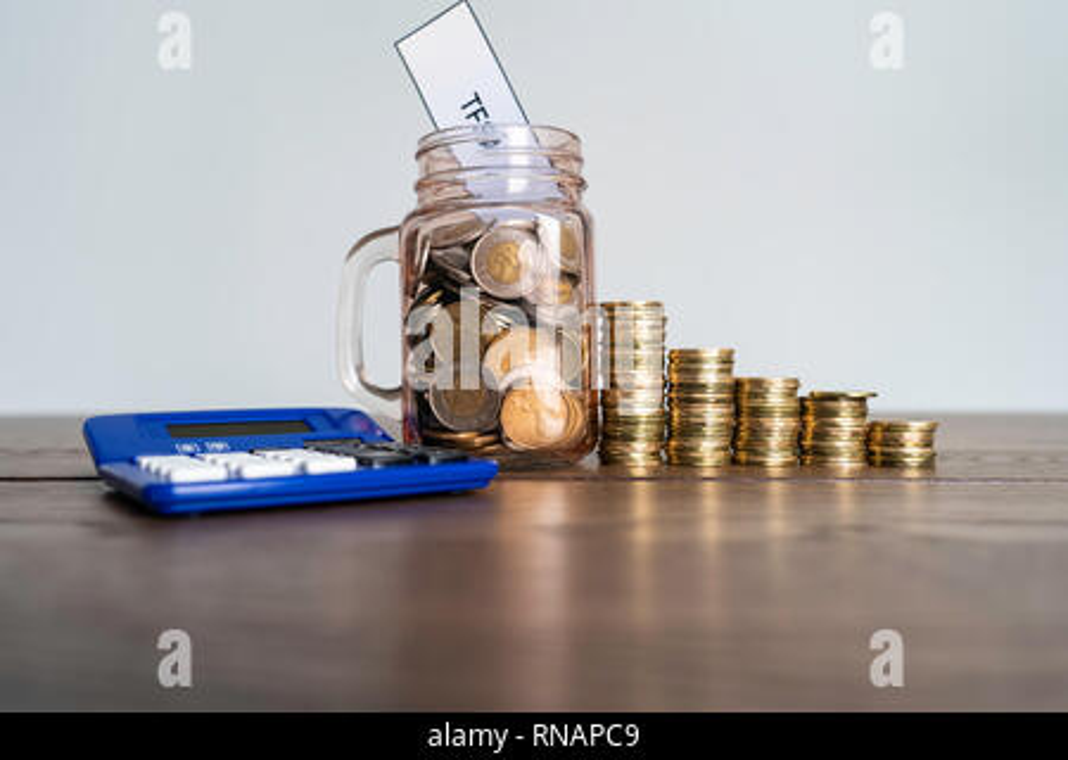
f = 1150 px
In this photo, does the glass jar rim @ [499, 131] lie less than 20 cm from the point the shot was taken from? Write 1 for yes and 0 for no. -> 0
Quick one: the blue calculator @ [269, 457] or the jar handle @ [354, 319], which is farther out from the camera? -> the jar handle
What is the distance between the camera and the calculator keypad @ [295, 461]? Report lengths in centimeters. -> about 35.5 cm
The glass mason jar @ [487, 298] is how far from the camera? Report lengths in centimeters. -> about 42.8 cm
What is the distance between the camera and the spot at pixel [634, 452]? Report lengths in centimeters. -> about 44.8 cm
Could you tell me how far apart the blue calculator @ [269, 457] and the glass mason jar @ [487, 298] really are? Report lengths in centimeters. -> about 10.5 cm
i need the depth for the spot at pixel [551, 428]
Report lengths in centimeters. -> about 42.9 cm
